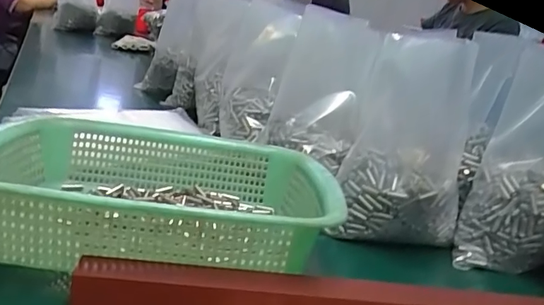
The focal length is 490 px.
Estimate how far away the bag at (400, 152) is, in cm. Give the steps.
Edge pixels: (413, 36), (388, 241)
Real size ≈ 22.2 cm
Size in the image = √((413 − 388)² + (241 − 36)²) = 207 px
Depth = focal length × real size ÷ size in the image = 490 × 22.2 ÷ 207 = 52.6 cm
